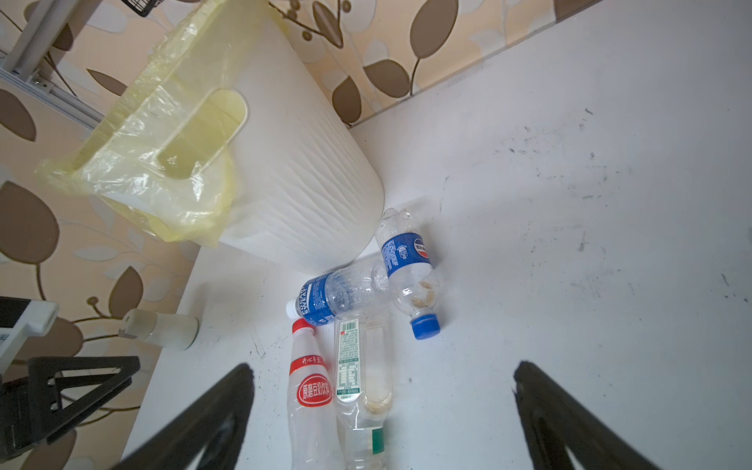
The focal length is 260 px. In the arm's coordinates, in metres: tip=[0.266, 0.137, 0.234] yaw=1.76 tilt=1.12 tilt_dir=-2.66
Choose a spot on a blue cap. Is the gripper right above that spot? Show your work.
Blue cap: pixel (427, 328)
Spot straight below the gripper: (498, 402)
Error right in the image ≈ -0.053 m
Error up in the image ≈ 0.063 m
Image right, in the arm's axes = (cos(yaw), sin(yaw)) = (cos(1.76), sin(1.76)) = (-0.188, 0.982)
Image up, in the arm's axes = (-sin(yaw), cos(yaw)) = (-0.982, -0.188)
Move = error right × image right + error up × image up = -0.053 × (-0.188, 0.982) + 0.063 × (-0.982, -0.188) = (-0.052, -0.064) m
Target = tip + move = (0.266, 0.137) + (-0.052, -0.064) = (0.214, 0.073) m
Distance to move = √((-0.052)² + (-0.064)²) = 0.082 m
Lined up (within 0.02 m)? 0.082 ≥ 0.02, so no
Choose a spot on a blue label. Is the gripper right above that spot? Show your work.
Blue label: pixel (403, 252)
Spot straight below the gripper: (498, 402)
Error right in the image ≈ -0.067 m
Error up in the image ≈ 0.144 m
Image right, in the arm's axes = (cos(yaw), sin(yaw)) = (cos(1.76), sin(1.76)) = (-0.188, 0.982)
Image up, in the arm's axes = (-sin(yaw), cos(yaw)) = (-0.982, -0.188)
Move = error right × image right + error up × image up = -0.067 × (-0.188, 0.982) + 0.144 × (-0.982, -0.188) = (-0.129, -0.093) m
Target = tip + move = (0.266, 0.137) + (-0.129, -0.093) = (0.137, 0.044) m
Distance to move = √((-0.129)² + (-0.093)²) = 0.159 m
Lined up (within 0.02 m)? 0.159 ≥ 0.02, so no
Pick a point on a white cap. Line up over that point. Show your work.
White cap: pixel (291, 307)
Spot straight below the gripper: (498, 402)
Error right in the image ≈ -0.258 m
Error up in the image ≈ 0.111 m
Image right, in the arm's axes = (cos(yaw), sin(yaw)) = (cos(1.76), sin(1.76)) = (-0.188, 0.982)
Image up, in the arm's axes = (-sin(yaw), cos(yaw)) = (-0.982, -0.188)
Move = error right × image right + error up × image up = -0.258 × (-0.188, 0.982) + 0.111 × (-0.982, -0.188) = (-0.060, -0.274) m
Target = tip + move = (0.266, 0.137) + (-0.060, -0.274) = (0.206, -0.137) m
Distance to move = √((-0.060)² + (-0.274)²) = 0.280 m
Lined up before the move (within 0.02 m)? 0.280 ≥ 0.02, so no
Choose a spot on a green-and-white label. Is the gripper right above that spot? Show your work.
Green-and-white label: pixel (348, 355)
Spot straight below the gripper: (498, 402)
Error right in the image ≈ -0.139 m
Error up in the image ≈ 0.041 m
Image right, in the arm's axes = (cos(yaw), sin(yaw)) = (cos(1.76), sin(1.76)) = (-0.188, 0.982)
Image up, in the arm's axes = (-sin(yaw), cos(yaw)) = (-0.982, -0.188)
Move = error right × image right + error up × image up = -0.139 × (-0.188, 0.982) + 0.041 × (-0.982, -0.188) = (-0.014, -0.144) m
Target = tip + move = (0.266, 0.137) + (-0.014, -0.144) = (0.252, -0.007) m
Distance to move = √((-0.014)² + (-0.144)²) = 0.145 m
Lined up (within 0.02 m)? 0.145 ≥ 0.02, so no
